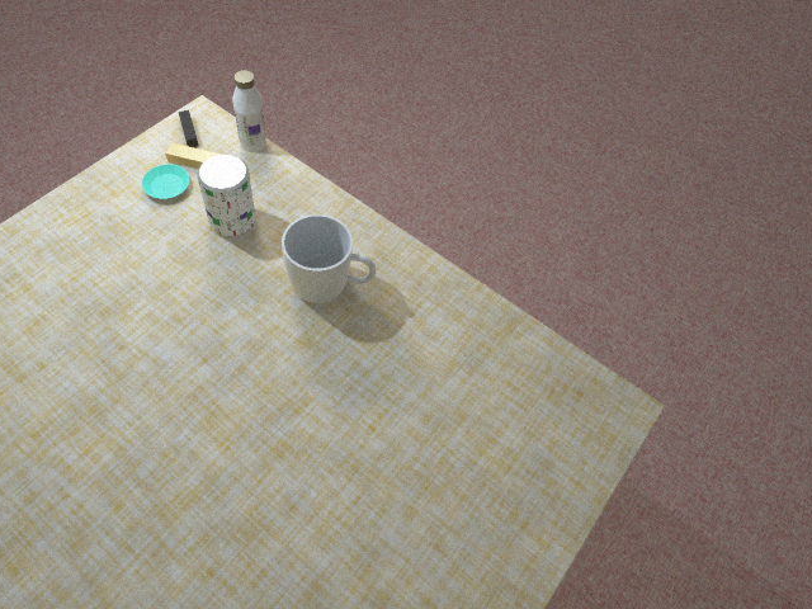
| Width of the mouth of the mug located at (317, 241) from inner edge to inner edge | 9.1cm |
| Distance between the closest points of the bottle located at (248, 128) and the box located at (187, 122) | 7.0cm |
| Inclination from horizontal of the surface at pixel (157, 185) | 3° |
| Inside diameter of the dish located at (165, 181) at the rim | 7.4cm |
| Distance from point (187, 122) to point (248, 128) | 12.8cm |
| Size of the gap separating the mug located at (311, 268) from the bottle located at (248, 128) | 24.2cm |
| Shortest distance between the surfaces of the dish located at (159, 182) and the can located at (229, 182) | 5.8cm |
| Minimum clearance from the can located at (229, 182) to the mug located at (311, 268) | 9.5cm |
